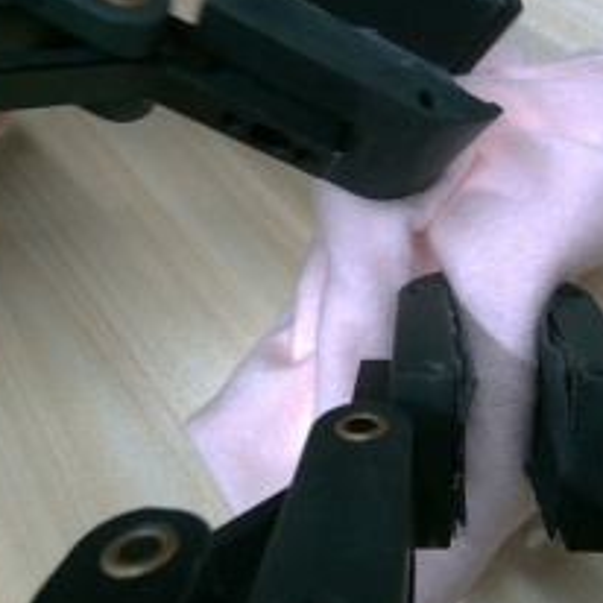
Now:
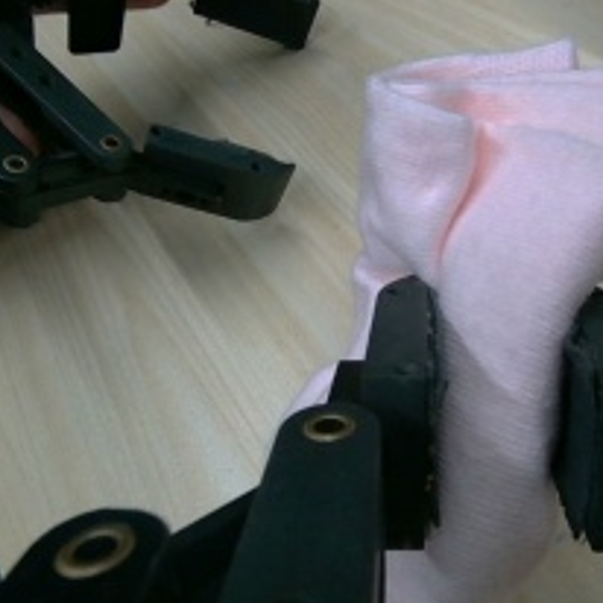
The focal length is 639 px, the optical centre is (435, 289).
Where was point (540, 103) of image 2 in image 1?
moved
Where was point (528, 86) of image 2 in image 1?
moved
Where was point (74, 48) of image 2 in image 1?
out of view
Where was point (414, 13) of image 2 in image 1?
out of view
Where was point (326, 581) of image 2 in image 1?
on the gripper
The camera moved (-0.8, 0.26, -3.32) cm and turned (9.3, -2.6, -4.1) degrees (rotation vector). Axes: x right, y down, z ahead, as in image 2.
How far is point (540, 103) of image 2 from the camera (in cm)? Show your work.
Match in image 1: it moved, so can't triangulate
Depth ~ 9.1 cm
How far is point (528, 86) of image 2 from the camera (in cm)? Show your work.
Match in image 1: it moved, so can't triangulate
Depth ~ 9.2 cm
